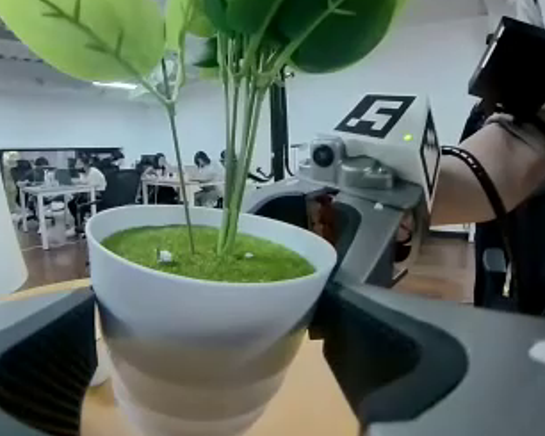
the spot at pixel x=431, y=91 or the spot at pixel x=314, y=123 in front: the spot at pixel x=431, y=91
depth order the spot at pixel x=175, y=194 vs the spot at pixel x=419, y=11 - farther: the spot at pixel x=175, y=194
the spot at pixel x=371, y=66 vs the spot at pixel x=280, y=111 nearer: the spot at pixel x=280, y=111
the spot at pixel x=6, y=148 depth estimate: 3.2 m
real distance the spot at pixel x=314, y=123 to the spot at pixel x=280, y=111: 3.5 m
the spot at pixel x=6, y=148 → the spot at pixel x=371, y=66 length: 6.1 m
point-to-point distance the spot at pixel x=431, y=91–the spot at pixel x=419, y=11: 1.1 m
